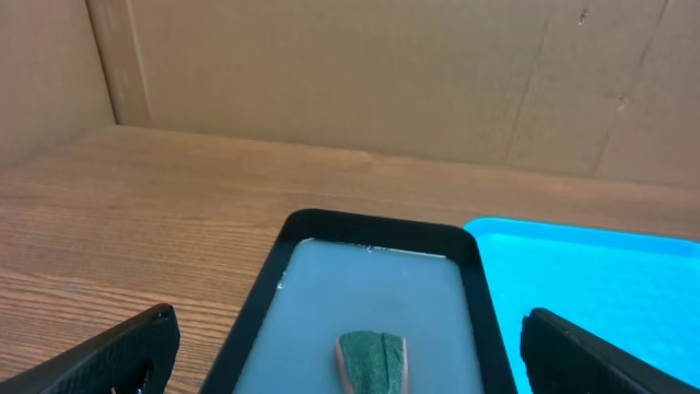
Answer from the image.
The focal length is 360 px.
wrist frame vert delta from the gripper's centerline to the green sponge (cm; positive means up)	-13.1
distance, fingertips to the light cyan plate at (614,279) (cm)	38.5
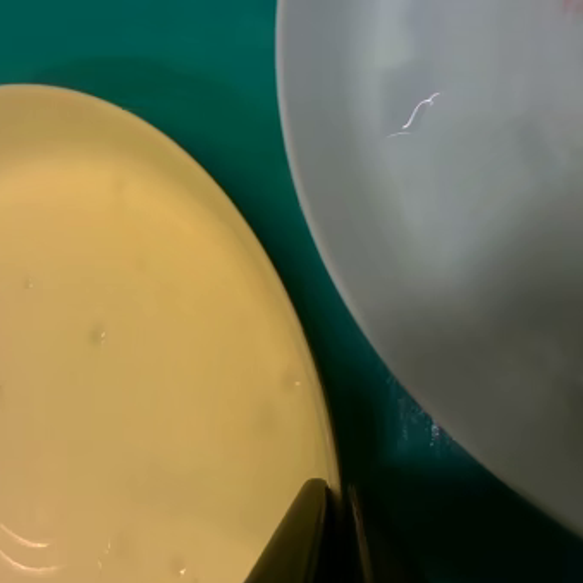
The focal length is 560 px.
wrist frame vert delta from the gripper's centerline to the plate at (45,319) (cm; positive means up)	1.2
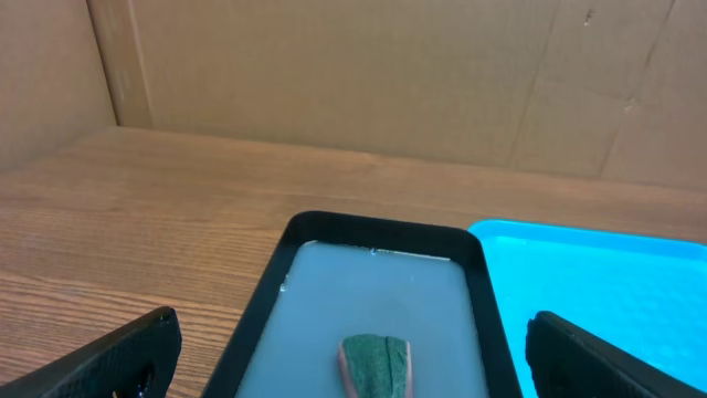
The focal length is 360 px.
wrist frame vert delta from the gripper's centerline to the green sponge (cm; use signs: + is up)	-13.1
